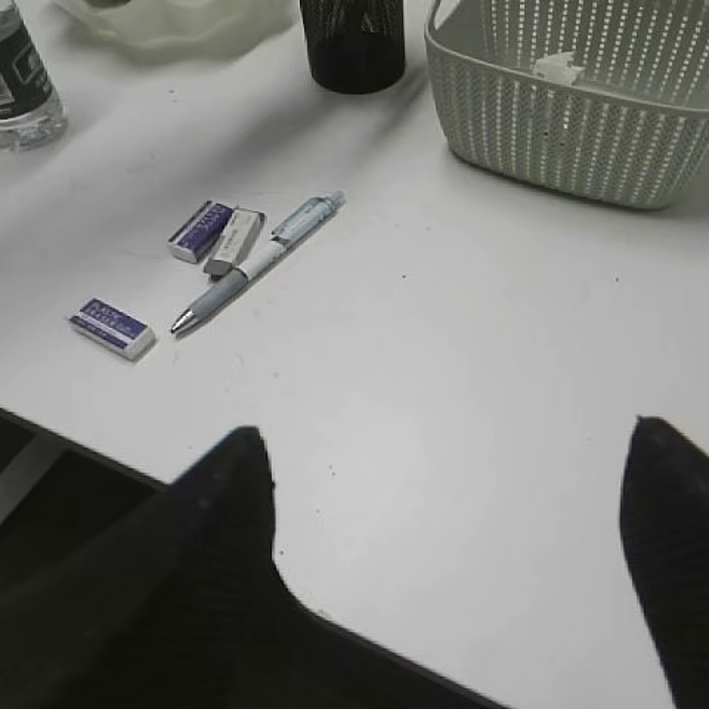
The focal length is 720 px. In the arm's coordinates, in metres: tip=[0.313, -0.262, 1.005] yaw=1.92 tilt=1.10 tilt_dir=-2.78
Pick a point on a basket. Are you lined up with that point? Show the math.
Basket: at (622, 136)
Going straight down, the gripper lands: below the image
Gap right in the image ≈ 0.102 m
Gap up in the image ≈ 0.300 m
Image right, in the arm's axes = (cos(yaw), sin(yaw)) = (cos(1.92), sin(1.92)) = (-0.342, 0.940)
Image up, in the arm's axes = (-sin(yaw), cos(yaw)) = (-0.940, -0.342)
Move = gap right * image right + gap up * image up = 0.102 * (-0.342, 0.940) + 0.300 * (-0.940, -0.342) = (-0.317, -0.007) m
Goal = tip + move = (0.313, -0.262) + (-0.317, -0.007) = (-0.004, -0.269) m
Distance to move = sqrt((-0.317)^2 + (-0.007)^2) = 0.317 m
Lined up (within 0.02 m)? 0.317 >= 0.02, so no
